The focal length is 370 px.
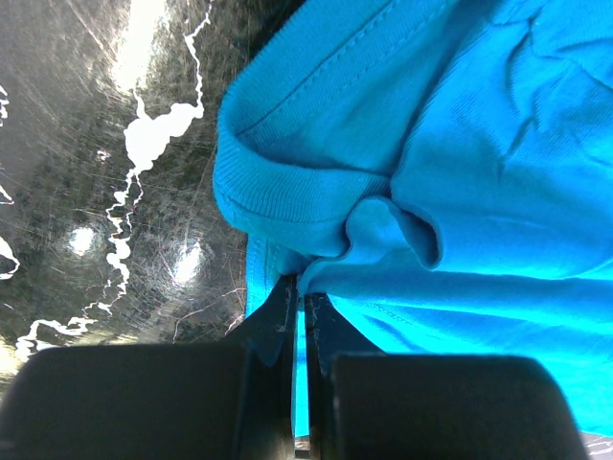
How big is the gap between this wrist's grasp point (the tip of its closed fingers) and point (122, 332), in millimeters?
98

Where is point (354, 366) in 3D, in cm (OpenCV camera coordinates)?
(0.5, 1.5, 4.3)

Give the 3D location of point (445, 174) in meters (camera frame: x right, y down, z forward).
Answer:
(0.040, -0.017, 0.109)

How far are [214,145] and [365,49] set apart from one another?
0.151 feet

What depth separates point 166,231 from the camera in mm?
127

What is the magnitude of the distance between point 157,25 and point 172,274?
9.3cm

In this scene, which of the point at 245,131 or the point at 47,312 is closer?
the point at 245,131

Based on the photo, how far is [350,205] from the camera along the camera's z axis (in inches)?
4.50

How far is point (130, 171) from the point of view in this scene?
0.350 ft

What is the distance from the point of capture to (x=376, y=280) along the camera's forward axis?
0.14 m

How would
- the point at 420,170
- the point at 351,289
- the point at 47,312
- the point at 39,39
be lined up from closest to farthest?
1. the point at 39,39
2. the point at 420,170
3. the point at 351,289
4. the point at 47,312

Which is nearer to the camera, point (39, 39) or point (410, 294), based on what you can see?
point (39, 39)

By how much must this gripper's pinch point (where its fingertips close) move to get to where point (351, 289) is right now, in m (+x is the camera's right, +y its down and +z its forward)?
(0.018, 0.001, -0.016)

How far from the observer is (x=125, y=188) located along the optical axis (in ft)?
0.37

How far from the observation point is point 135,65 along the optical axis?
0.276ft

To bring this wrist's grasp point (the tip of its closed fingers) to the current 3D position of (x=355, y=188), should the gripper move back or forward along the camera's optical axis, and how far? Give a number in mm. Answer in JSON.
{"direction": "back", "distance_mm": 39}

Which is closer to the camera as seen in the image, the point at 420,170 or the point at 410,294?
the point at 420,170

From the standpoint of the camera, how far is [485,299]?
0.458 ft

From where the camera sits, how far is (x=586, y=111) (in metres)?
0.09

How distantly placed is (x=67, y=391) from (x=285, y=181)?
0.08 m

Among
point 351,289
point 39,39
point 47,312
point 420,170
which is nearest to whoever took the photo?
point 39,39

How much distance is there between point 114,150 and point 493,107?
101 millimetres

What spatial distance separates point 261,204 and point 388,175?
0.04 meters

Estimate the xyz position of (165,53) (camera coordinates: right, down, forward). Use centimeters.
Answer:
(-3.2, -4.0, 8.2)

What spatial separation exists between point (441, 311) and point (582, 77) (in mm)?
97

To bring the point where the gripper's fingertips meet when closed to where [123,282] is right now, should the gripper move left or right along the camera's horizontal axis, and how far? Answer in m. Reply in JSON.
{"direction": "left", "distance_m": 0.072}

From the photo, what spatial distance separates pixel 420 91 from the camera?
0.09 meters
